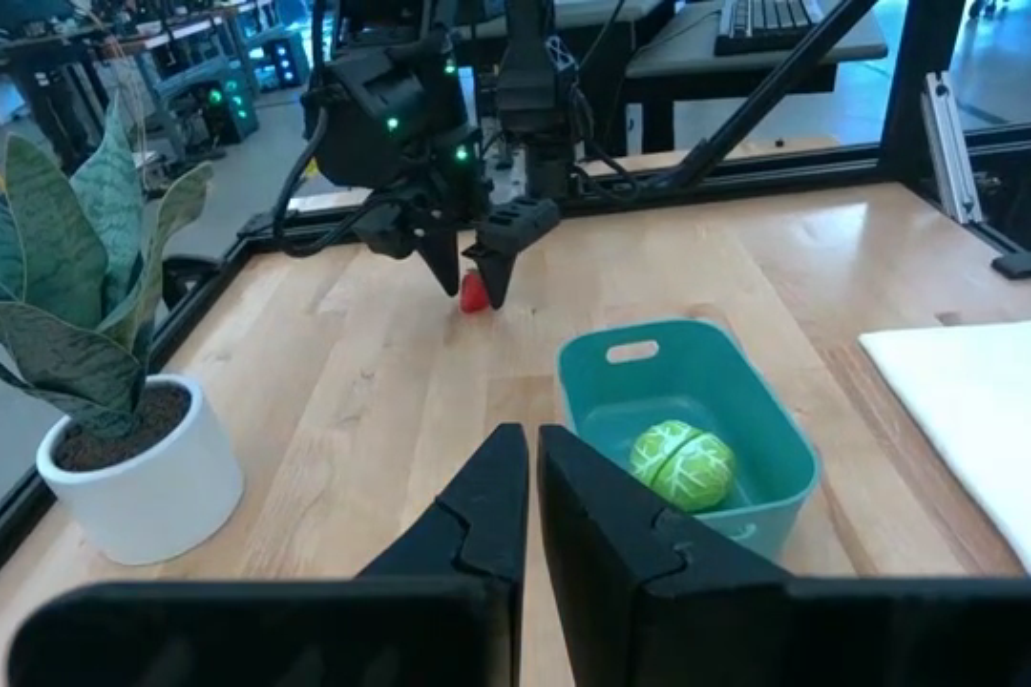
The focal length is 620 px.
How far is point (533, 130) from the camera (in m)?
0.630
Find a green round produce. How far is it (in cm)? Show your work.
Position in the image: (684, 464)
Endpoints: (637, 437), (729, 489)
Apparent size = √((729 − 637)² + (489 − 437)²) = 106 px
Physical size ≈ 5.2 cm
Depth = focal length × physical size / apparent size = 620 × 5.2 / 106 = 30.4 cm
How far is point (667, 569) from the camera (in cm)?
5.9
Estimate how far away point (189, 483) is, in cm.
36.0
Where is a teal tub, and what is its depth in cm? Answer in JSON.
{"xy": [688, 380], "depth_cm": 40.1}
